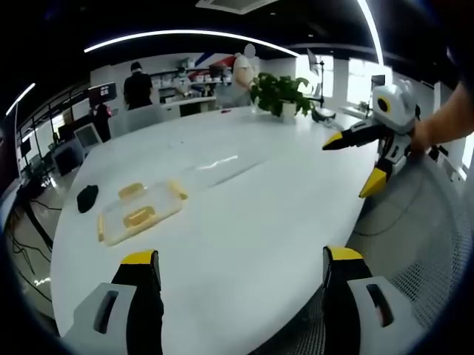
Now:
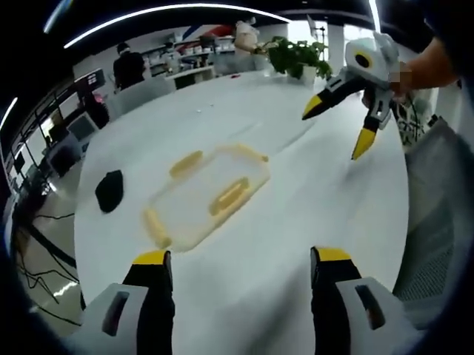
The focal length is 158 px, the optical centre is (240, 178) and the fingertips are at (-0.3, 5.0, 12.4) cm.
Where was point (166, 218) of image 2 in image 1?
[109, 223]
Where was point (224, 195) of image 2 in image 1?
[133, 215]
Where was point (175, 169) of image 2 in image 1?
[122, 193]
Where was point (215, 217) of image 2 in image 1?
[128, 229]
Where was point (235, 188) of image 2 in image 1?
[141, 213]
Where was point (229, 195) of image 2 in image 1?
[137, 217]
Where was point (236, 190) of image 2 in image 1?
[142, 214]
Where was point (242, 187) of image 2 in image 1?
[148, 213]
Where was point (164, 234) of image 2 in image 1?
[102, 231]
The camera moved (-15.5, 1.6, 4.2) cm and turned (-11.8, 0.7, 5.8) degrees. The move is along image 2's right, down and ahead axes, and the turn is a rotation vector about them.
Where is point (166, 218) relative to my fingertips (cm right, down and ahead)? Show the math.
In image 1: (109, 223)
Lens distortion: too large to triangulate
Depth by eye ≈ 19.6 cm
Right of the camera ≈ -10.2 cm
Down from the camera ≈ 5.5 cm
From the fingertips = (right, down, depth) - fingertips = (-10.2, 5.5, 19.6) - (-0.3, 5.0, 12.4) = (-9.9, 0.5, 7.2) cm
If I closed now, would that point be between the fingertips? no
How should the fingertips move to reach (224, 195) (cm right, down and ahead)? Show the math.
In image 1: (133, 215)
Lens distortion: too large to triangulate
Depth by eye ≈ 17.3 cm
Right of the camera ≈ -1.9 cm
Down from the camera ≈ 1.9 cm
From the fingertips = (right, down, depth) - fingertips = (-1.9, 1.9, 17.3) - (-0.3, 5.0, 12.4) = (-1.6, -3.1, 4.9) cm
If I closed now, would that point be between the fingertips? no
